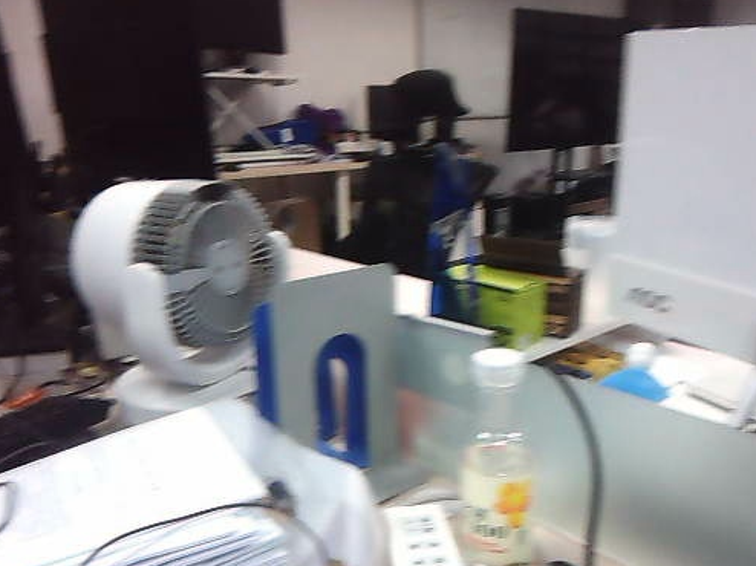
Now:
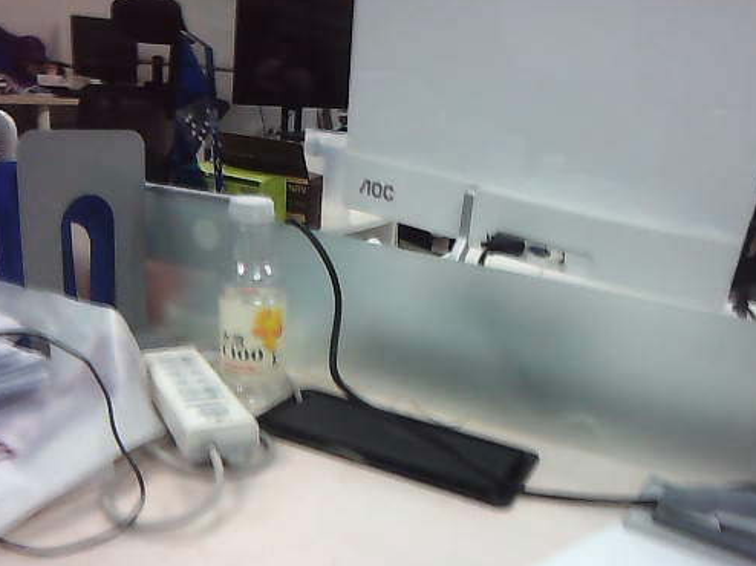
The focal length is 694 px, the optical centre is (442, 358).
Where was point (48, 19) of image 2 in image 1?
[347, 91]
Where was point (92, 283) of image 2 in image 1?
[345, 415]
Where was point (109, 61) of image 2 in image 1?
[397, 125]
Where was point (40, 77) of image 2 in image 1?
[340, 145]
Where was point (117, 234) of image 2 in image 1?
[368, 368]
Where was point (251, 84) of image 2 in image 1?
[523, 130]
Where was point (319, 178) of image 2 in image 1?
[581, 273]
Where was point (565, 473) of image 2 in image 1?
out of view
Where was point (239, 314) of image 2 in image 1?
[482, 486]
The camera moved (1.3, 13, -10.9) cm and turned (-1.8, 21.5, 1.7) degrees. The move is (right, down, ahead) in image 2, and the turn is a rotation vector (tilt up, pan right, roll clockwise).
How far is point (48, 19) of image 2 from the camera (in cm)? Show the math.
Same point in image 1: (347, 91)
Lens distortion: small
Corrected for the turn = (347, 91) rotated by (1.8, -21.5, -1.7) degrees = (39, 34)
Shift in y = 34 - 19 = 15 px
Pixels from centre = 34 - 358 = -324 px
Depth = (focal length * move down - pixels from centre * move ahead) / shift = (694 * 13 - (-324) * (-10.9)) / 15 = (9022 - 3531.6) / 15 = 5490.4 / 15 = 366.0 cm
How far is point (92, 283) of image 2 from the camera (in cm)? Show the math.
Same point in image 1: (345, 415)
Lens distortion: small
Corrected for the turn = (345, 415) rotated by (1.8, -21.5, -1.7) degrees = (52, 407)
Shift in y = 407 - 283 = 124 px
Pixels from centre = 407 - 358 = 49 px
Depth = (focal length * move down - pixels from centre * move ahead) / shift = (694 * 13 - 49 * (-10.9)) / 124 = (9022 - (-534.1)) / 124 = 9556.1 / 124 = 77.1 cm
